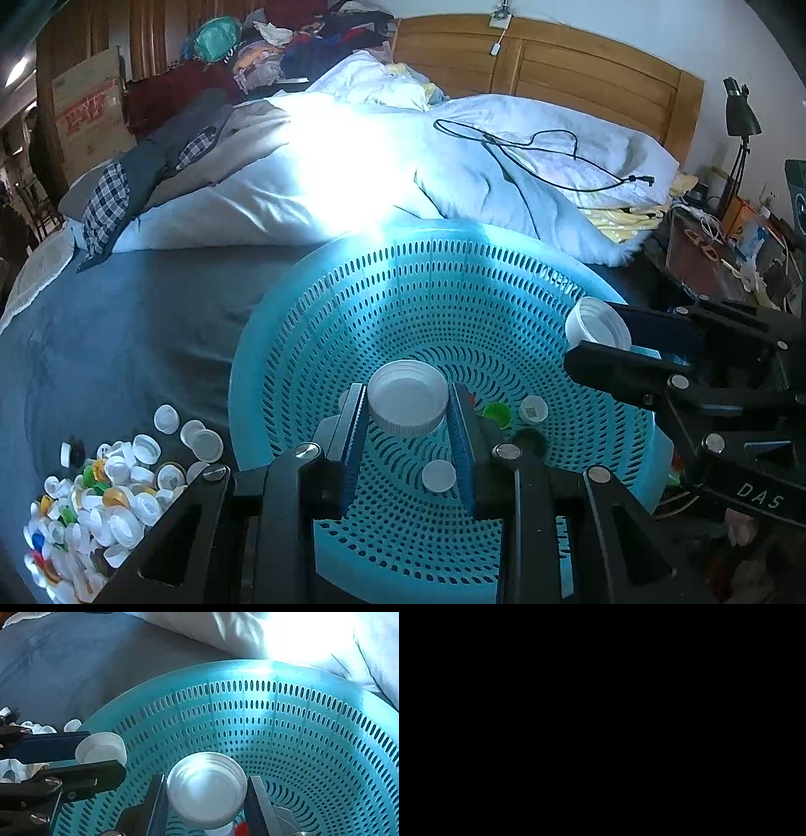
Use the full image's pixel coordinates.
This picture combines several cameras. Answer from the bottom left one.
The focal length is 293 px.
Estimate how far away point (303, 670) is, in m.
0.324
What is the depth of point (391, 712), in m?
0.254
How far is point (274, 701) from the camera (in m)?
0.348
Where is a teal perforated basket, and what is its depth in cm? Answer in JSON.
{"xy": [374, 740], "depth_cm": 26.7}
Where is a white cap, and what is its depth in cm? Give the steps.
Pixel: (207, 793)
Endpoints: (168, 774), (242, 807)
Apparent size = √((242 − 168)² + (807 − 774)²) = 81 px
Real size ≈ 3.3 cm
Distance from the camera = focal length × real size ÷ apparent size = 293 × 3.3 ÷ 81 = 11.9 cm
